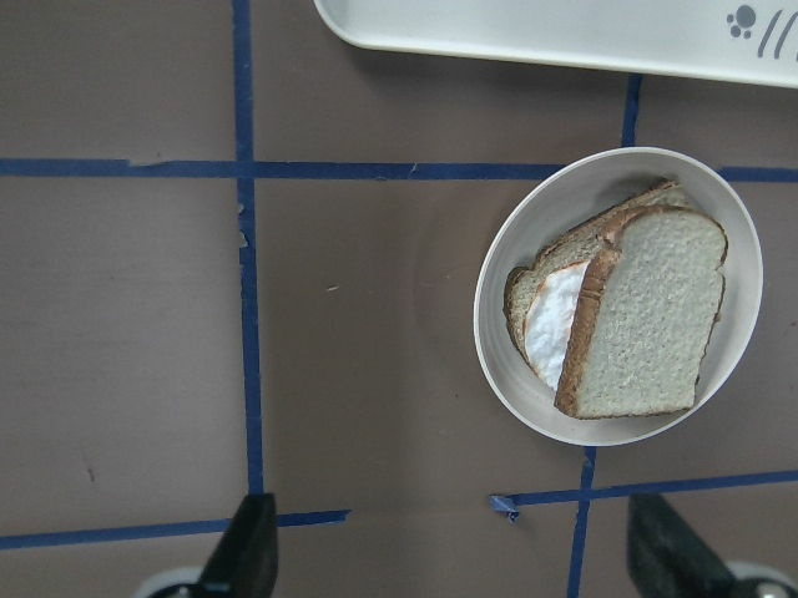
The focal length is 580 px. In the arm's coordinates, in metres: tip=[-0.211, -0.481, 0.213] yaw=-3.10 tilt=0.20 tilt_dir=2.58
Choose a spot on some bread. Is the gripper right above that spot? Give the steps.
Bread: pixel (652, 285)
Spot straight below the gripper: (366, 315)
Error right in the image ≈ 0.173 m
Error up in the image ≈ 0.019 m
Image right, in the arm's axes = (cos(yaw), sin(yaw)) = (cos(-3.10), sin(-3.10)) = (-0.999, -0.042)
Image up, in the arm's axes = (-sin(yaw), cos(yaw)) = (0.042, -0.999)
Move = error right × image right + error up × image up = 0.173 × (-0.999, -0.042) + 0.019 × (0.042, -0.999) = (-0.172, -0.026) m
Target = tip + move = (-0.211, -0.481) + (-0.172, -0.026) = (-0.383, -0.507) m
Length of the move = √((-0.172)² + (-0.026)²) = 0.174 m
Lined up (within 0.02 m)? 0.174 ≥ 0.02, so no
